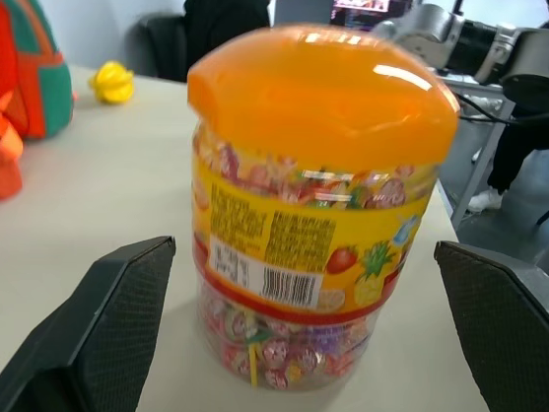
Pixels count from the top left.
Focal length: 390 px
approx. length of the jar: 162 mm.
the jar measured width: 96 mm.
